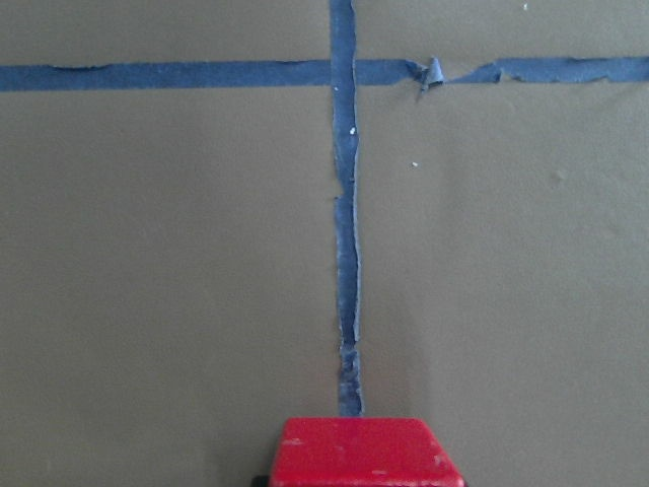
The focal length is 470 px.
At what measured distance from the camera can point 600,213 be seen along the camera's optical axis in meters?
0.182

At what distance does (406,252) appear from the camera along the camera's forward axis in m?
0.180

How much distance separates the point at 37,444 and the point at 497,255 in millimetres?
186

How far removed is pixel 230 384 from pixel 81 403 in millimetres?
55

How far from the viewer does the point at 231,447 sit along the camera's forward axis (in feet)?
0.573

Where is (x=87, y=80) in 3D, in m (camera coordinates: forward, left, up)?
(0.180, 0.091, 0.063)

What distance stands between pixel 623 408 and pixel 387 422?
0.309 ft

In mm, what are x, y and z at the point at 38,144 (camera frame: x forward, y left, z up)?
(179, 109, 39)

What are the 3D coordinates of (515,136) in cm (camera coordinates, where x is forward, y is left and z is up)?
(18.3, -7.4, 4.3)

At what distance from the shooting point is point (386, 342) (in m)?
0.178

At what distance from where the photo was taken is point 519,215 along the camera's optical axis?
18.2cm

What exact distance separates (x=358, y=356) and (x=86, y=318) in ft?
0.336

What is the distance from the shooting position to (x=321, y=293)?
178mm

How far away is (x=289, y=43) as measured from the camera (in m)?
0.183

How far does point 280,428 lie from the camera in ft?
0.576

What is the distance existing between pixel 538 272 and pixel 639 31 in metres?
0.105

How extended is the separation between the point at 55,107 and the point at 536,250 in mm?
192

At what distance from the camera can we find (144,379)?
0.175 metres
